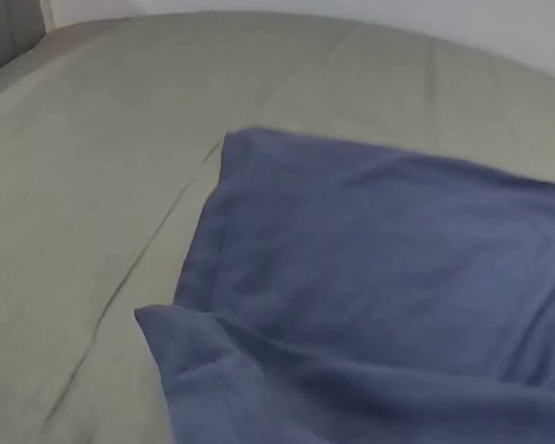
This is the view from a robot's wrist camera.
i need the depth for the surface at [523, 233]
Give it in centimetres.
29.7 centimetres

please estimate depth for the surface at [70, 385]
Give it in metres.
0.174 metres

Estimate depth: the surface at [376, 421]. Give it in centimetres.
16.6 centimetres

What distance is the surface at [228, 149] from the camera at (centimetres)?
34.6 centimetres

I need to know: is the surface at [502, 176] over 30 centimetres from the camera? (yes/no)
Yes

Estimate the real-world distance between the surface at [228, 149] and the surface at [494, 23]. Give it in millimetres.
853 millimetres

